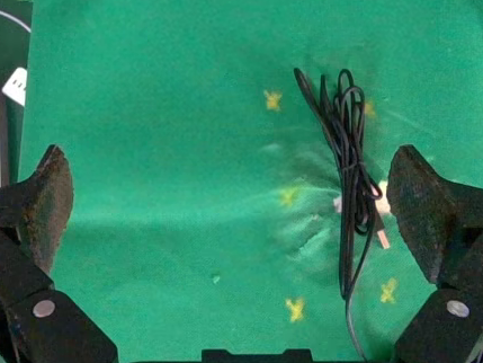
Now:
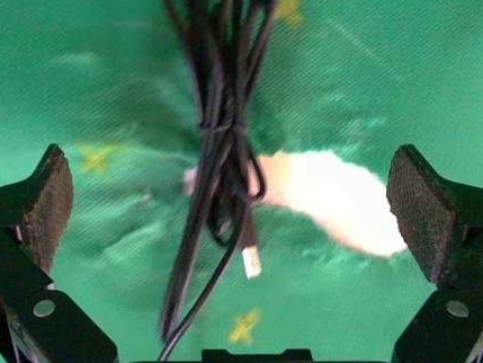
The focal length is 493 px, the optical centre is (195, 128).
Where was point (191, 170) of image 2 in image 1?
[337, 198]
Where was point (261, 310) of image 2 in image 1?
[395, 279]
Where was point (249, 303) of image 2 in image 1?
[387, 275]
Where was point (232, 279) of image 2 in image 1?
[374, 258]
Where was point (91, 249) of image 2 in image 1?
[292, 250]
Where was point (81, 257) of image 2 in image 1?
[288, 255]
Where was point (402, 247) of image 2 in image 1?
hidden
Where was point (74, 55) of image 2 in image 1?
[268, 147]
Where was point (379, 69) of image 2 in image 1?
[422, 130]
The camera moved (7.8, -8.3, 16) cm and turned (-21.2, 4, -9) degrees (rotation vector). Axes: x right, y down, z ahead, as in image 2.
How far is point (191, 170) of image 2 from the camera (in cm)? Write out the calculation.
Same point in image 1: (337, 198)
Lens distortion: small
Without the rotation = (337, 198) rotated by (21.2, -4, 9) degrees = (303, 33)
Disparity in y = 33 − 170 = -137 px
Pixels from centre = 33 − 128 = -95 px
Depth = (focal length × move down − pixels from centre × move ahead) ÷ disparity = (493 × (-8.3) − (-95) × 16) ÷ (-137) = (-4091.9 − (-1520)) ÷ (-137) = -2571.9 ÷ (-137) = 18.8 cm
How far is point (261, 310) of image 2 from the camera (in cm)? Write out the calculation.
Same point in image 1: (395, 279)
Lens distortion: small
Without the rotation = (395, 279) rotated by (21.2, -4, 9) degrees = (337, 116)
Disparity in y = 116 − 310 = -194 px
Pixels from centre = 116 − 128 = -12 px
Depth = (focal length × move down − pixels from centre × move ahead) ÷ disparity = (493 × (-8.3) − (-12) × 16) ÷ (-194) = (-4091.9 − (-192)) ÷ (-194) = -3899.9 ÷ (-194) = 20.1 cm
